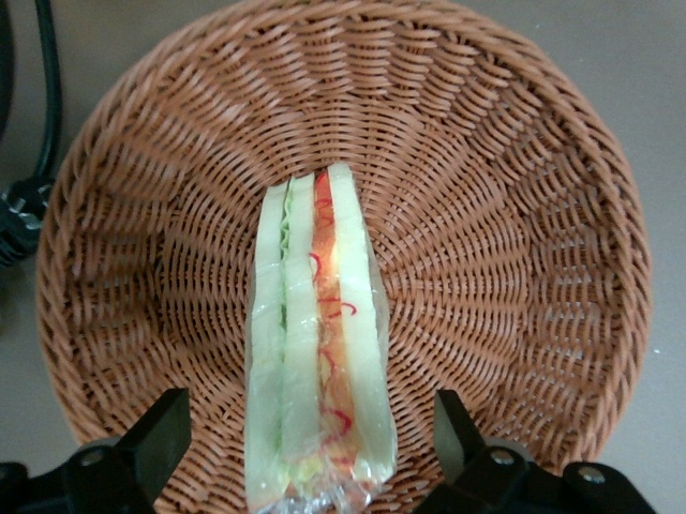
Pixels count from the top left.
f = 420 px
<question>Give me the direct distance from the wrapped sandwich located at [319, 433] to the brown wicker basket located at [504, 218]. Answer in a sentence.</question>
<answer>They're about 162 millimeters apart.</answer>
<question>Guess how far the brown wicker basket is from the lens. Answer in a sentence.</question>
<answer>That's 235 millimeters.</answer>
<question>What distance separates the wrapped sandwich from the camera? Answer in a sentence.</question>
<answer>It's about 133 millimeters away.</answer>
